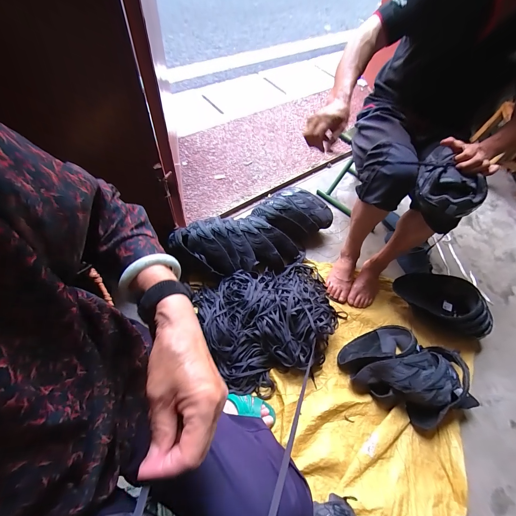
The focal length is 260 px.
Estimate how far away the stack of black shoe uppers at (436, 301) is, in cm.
87.6
